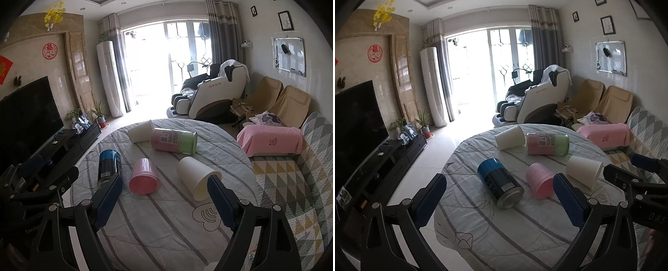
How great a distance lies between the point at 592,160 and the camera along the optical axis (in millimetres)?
239

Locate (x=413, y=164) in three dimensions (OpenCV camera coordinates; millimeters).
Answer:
(-1204, 383, 1483)

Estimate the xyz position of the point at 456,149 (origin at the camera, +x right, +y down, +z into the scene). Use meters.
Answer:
(-0.156, 0.045, 0.463)

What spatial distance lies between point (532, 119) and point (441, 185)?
6.096 ft

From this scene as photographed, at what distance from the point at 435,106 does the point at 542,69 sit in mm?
2300

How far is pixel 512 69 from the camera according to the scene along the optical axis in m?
2.57

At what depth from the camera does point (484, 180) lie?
10.66 inches

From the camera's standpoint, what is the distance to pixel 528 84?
212.9 centimetres

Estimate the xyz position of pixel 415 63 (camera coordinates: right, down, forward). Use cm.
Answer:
(-162.9, -145.0, 181.2)

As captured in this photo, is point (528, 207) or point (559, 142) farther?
point (559, 142)

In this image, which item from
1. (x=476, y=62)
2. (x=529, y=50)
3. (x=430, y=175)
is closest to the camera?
(x=430, y=175)

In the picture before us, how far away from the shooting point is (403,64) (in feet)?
4.72

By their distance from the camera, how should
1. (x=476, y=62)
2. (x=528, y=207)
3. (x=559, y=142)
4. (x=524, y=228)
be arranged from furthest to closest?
(x=476, y=62)
(x=559, y=142)
(x=528, y=207)
(x=524, y=228)

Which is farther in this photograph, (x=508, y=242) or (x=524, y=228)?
(x=524, y=228)

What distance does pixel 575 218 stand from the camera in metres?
0.06

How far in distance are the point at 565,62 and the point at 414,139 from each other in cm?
323.3

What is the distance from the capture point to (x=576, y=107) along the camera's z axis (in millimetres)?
1744

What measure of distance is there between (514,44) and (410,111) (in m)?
2.50

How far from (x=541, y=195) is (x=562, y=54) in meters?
2.91

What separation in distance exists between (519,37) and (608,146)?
2.76 metres

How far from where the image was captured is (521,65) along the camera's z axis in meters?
2.53

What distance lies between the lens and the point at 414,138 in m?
1.68

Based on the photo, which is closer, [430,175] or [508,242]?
[508,242]
